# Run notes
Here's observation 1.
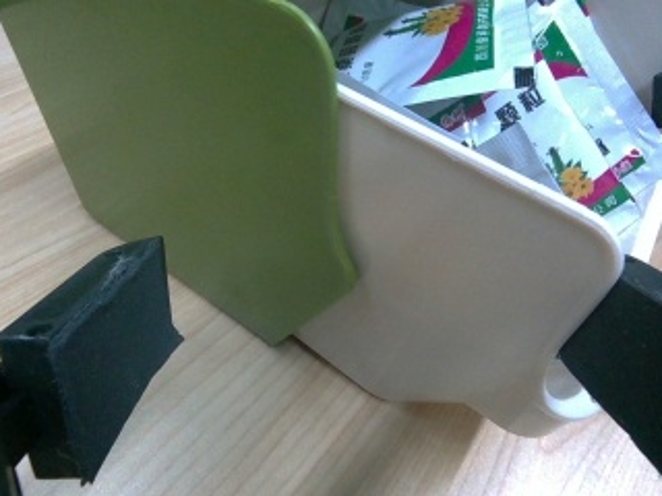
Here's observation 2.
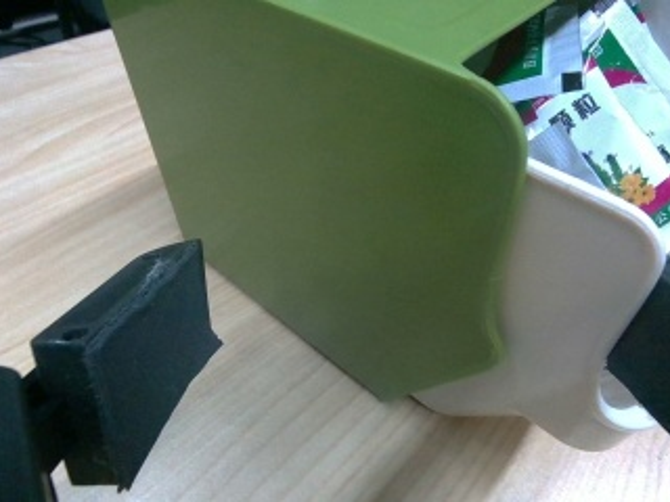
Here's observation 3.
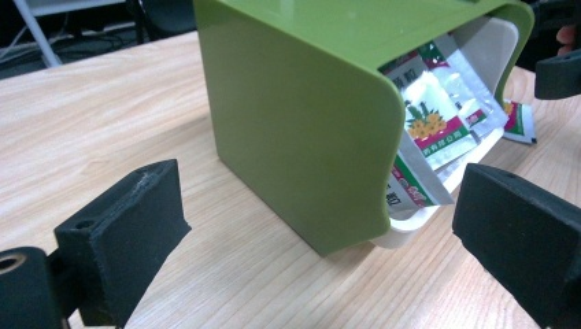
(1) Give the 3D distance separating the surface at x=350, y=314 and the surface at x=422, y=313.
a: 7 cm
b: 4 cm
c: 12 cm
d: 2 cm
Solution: b
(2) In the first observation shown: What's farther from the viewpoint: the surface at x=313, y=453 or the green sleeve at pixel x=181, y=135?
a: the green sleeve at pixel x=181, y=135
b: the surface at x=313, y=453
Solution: b
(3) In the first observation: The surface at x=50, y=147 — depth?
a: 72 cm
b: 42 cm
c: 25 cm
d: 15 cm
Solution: c
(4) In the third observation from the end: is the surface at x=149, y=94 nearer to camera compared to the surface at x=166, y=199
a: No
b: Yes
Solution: b
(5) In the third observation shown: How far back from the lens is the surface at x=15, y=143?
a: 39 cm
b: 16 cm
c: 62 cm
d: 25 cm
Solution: d
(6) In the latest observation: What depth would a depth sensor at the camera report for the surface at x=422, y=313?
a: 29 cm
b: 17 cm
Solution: b
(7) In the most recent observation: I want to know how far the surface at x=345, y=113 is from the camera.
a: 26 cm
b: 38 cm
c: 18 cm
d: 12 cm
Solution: d
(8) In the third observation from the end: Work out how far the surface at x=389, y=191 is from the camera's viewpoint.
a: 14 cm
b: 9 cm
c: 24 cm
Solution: b
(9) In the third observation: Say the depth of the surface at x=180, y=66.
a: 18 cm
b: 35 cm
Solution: b
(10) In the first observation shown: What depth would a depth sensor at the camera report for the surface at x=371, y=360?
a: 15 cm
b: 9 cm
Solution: a
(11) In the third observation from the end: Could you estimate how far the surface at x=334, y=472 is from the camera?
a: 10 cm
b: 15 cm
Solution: b
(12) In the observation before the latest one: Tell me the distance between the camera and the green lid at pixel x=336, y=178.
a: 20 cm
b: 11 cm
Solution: b
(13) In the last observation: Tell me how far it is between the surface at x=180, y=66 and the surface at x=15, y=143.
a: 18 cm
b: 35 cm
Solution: a
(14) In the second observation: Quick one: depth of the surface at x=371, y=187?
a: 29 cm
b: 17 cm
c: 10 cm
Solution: c
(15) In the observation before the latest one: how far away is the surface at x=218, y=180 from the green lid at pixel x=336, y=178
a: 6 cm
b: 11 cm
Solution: a
